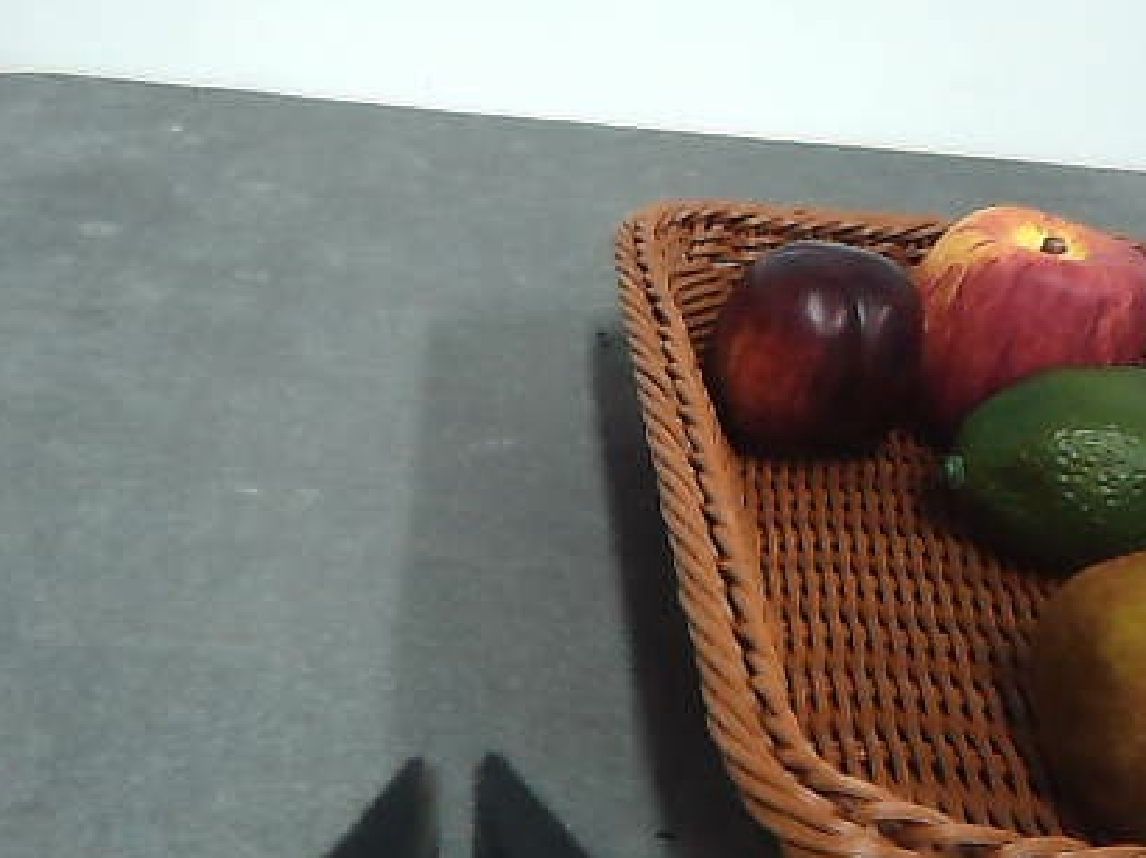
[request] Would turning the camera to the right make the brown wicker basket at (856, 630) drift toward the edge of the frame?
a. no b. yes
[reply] a.
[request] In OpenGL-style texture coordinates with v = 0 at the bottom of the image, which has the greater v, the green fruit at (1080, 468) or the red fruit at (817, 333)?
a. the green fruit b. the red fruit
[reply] b.
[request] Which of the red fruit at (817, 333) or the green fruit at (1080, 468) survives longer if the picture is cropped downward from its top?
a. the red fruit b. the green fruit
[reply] b.
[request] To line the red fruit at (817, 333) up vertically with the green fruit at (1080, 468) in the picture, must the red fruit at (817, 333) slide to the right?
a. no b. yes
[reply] b.
